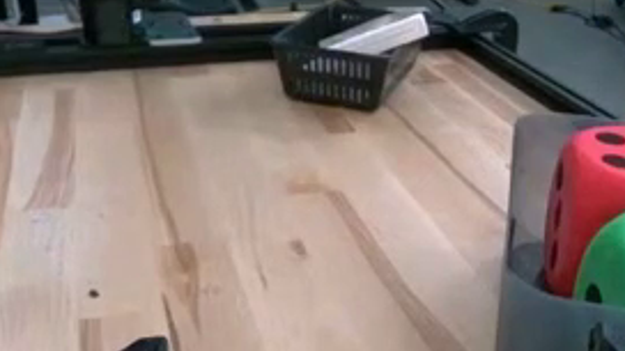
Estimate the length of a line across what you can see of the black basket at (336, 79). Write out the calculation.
True size ≈ 12.5 cm
Edges: (273, 50), (413, 63)
Size in pixels = √((413 - 273)² + (63 - 50)²) = 141 px
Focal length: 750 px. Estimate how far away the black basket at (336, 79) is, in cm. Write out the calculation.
Depth = focal length × true size / size in pixels = 750 × 12.5 / 141 = 66.5 cm
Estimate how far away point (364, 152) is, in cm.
57.4
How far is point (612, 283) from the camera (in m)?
0.30
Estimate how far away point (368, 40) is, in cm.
63.8
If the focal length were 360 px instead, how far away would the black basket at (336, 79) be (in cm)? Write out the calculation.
Depth = focal length × true size / size in pixels = 360 × 12.5 / 141 = 31.9 cm
